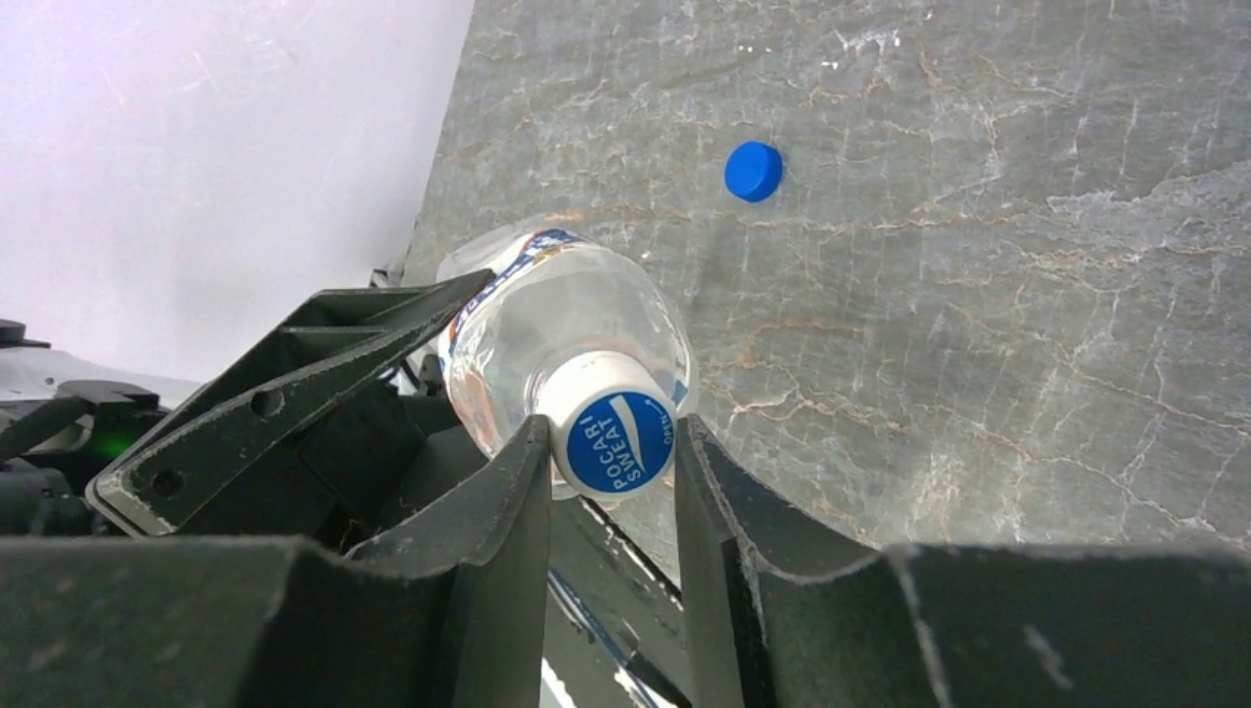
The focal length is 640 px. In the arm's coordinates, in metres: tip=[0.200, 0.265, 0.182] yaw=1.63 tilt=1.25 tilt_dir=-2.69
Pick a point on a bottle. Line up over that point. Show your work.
Bottle: pixel (562, 345)
Going straight down, the gripper lands at: (932, 445)
Error right in the picture ≈ -0.017 m
Error up in the picture ≈ 0.022 m
Picture right, in the arm's axes = (cos(yaw), sin(yaw)) = (cos(1.63), sin(1.63)) = (-0.059, 0.998)
Picture up, in the arm's axes = (-sin(yaw), cos(yaw)) = (-0.998, -0.059)
Move = error right × picture right + error up × picture up = -0.017 × (-0.059, 0.998) + 0.022 × (-0.998, -0.059) = (-0.021, -0.018) m
New position = tip + move = (0.200, 0.265) + (-0.021, -0.018) = (0.179, 0.247) m
Length of the move = √((-0.021)² + (-0.018)²) = 0.028 m
Lined up before moving (within 0.02 m)? 0.028 ≥ 0.02, so no
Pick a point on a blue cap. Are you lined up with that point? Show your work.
Blue cap: pixel (753, 165)
Going straight down, the gripper lands at: (932, 445)
Error right in the picture ≈ -0.072 m
Error up in the picture ≈ 0.145 m
Picture right, in the arm's axes = (cos(yaw), sin(yaw)) = (cos(1.63), sin(1.63)) = (-0.059, 0.998)
Picture up, in the arm's axes = (-sin(yaw), cos(yaw)) = (-0.998, -0.059)
Move = error right × picture right + error up × picture up = -0.072 × (-0.059, 0.998) + 0.145 × (-0.998, -0.059) = (-0.140, -0.080) m
New position = tip + move = (0.200, 0.265) + (-0.140, -0.080) = (0.060, 0.185) m
Length of the move = √((-0.140)² + (-0.080)²) = 0.161 m
Lined up (within 0.02 m)? 0.161 ≥ 0.02, so no
